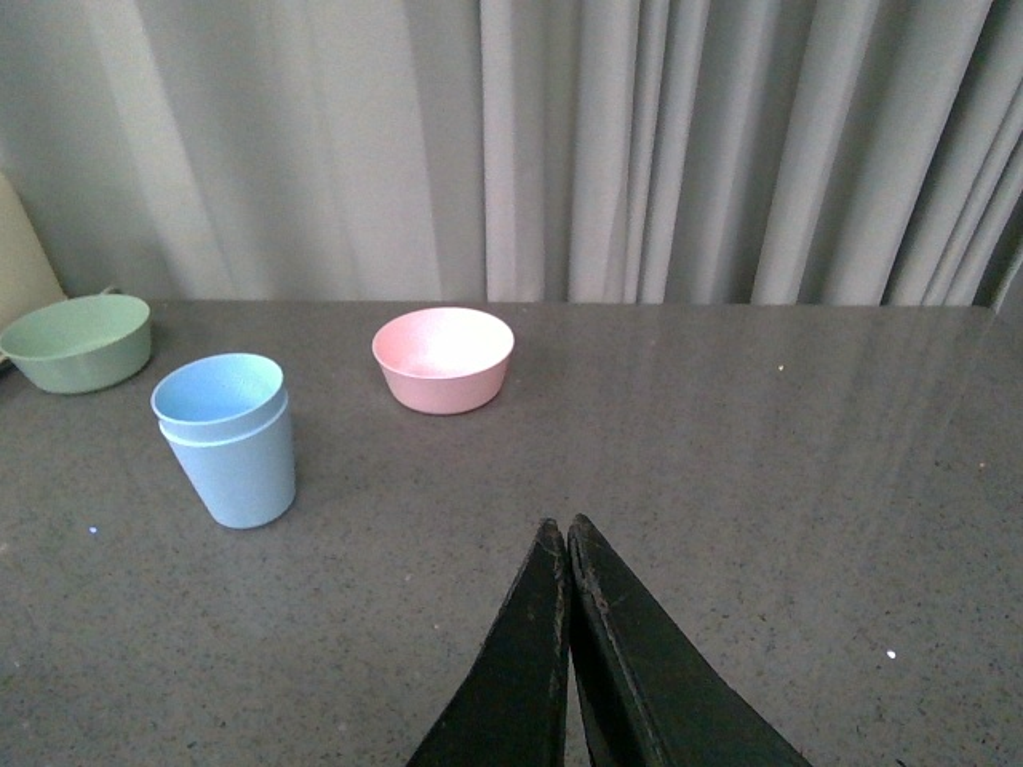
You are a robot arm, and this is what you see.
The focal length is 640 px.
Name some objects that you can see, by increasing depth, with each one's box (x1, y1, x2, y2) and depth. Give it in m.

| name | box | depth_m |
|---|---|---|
| light blue cup | [150, 353, 296, 529] | 0.366 |
| pink bowl | [372, 307, 515, 414] | 0.593 |
| green bowl | [0, 294, 152, 393] | 0.618 |

